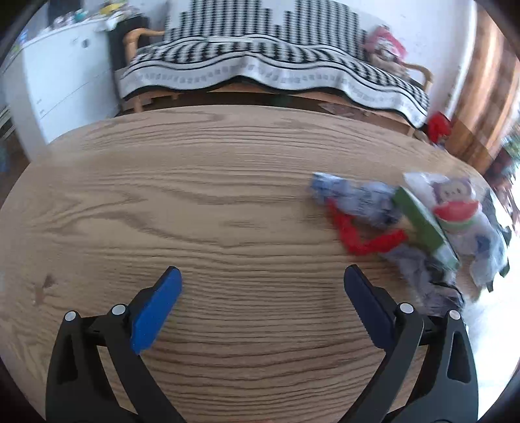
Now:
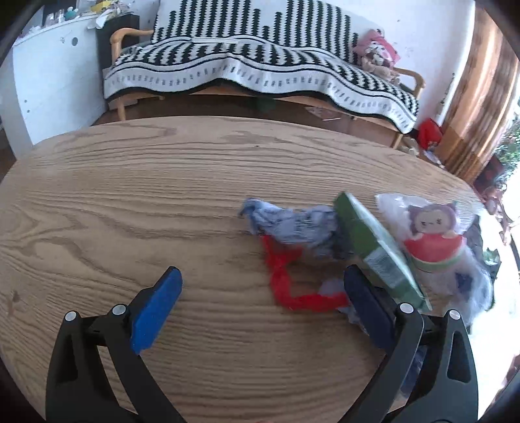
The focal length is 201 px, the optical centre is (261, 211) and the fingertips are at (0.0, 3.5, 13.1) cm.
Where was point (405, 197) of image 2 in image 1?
[428, 175]
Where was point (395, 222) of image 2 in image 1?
[422, 194]
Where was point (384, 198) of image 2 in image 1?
[411, 176]
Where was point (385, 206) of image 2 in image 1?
[414, 182]
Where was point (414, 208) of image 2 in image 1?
[437, 184]
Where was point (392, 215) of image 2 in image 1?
[420, 190]
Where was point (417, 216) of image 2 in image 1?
[440, 189]
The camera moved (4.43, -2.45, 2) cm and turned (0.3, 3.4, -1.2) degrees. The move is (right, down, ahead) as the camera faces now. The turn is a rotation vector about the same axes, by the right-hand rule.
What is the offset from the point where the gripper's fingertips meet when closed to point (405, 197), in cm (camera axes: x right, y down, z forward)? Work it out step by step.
Same point in image 1: (428, 175)
Lens distortion: too large to triangulate
Depth by eye ~ 17.4 cm
Right of the camera ~ 15.5 cm
Down from the camera ~ -1.5 cm
From the fingertips = (right, down, depth) - fingertips = (15.5, -1.5, 17.4) - (0.0, 3.5, 13.1) = (15.5, -5.0, 4.3) cm
Between the fingers? no
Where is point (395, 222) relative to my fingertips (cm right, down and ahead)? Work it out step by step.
Same point in image 1: (422, 194)
Lens distortion: too large to triangulate
Depth by eye ~ 16.4 cm
Right of the camera ~ 13.1 cm
Down from the camera ~ 1.1 cm
From the fingertips = (right, down, depth) - fingertips = (13.1, 1.1, 16.4) - (0.0, 3.5, 13.1) = (13.1, -2.4, 3.3) cm
Between the fingers? no
